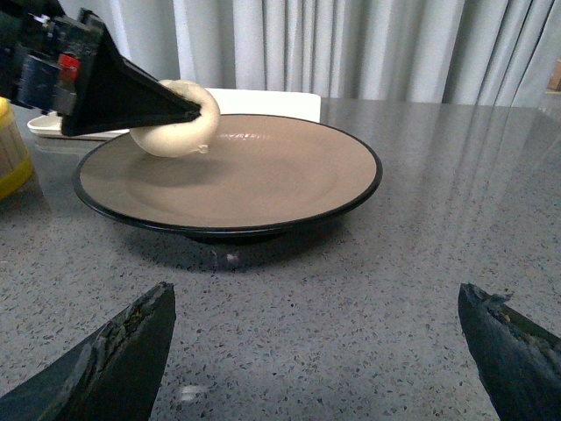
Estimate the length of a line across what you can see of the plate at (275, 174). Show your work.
Physical size ≈ 20.3 cm
Edge pixels: (73, 181), (381, 171)
Size in pixels = √((381 − 73)² + (181 − 171)²) = 308 px
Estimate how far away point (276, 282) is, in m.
0.216
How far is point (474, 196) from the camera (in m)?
0.327
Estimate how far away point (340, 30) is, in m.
0.612
